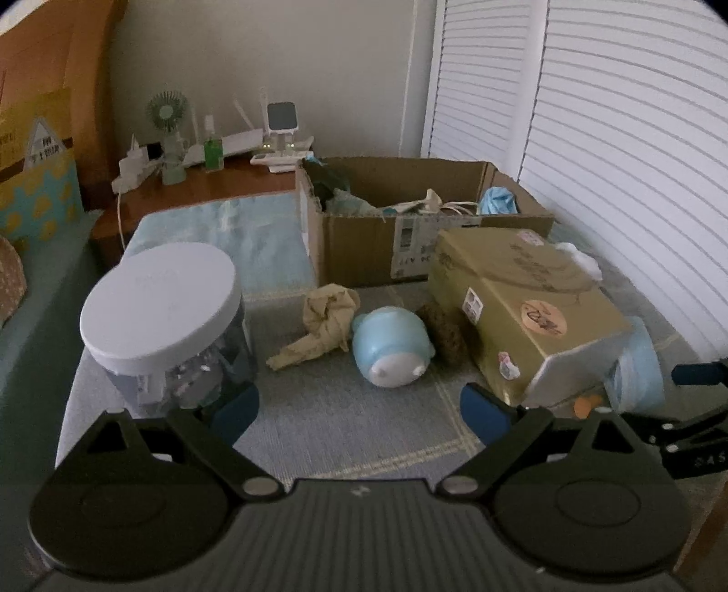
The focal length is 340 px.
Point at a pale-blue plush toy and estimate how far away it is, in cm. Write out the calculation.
Pixel: (391, 346)
Edge pixels: (376, 308), (406, 385)
Span in the image = sqrt((406 - 376)^2 + (385 - 308)^2) = 83 px
Actual span: about 4.7 cm
Distance = focal length * actual span / span in the image = 340 * 4.7 / 83 = 19.3 cm
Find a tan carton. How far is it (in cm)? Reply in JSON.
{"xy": [523, 301], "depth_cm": 17.9}
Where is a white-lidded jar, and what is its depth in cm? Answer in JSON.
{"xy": [159, 305], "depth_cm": 15.0}
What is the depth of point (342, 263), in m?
0.258
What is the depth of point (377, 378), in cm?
18.6
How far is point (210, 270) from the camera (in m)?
0.173
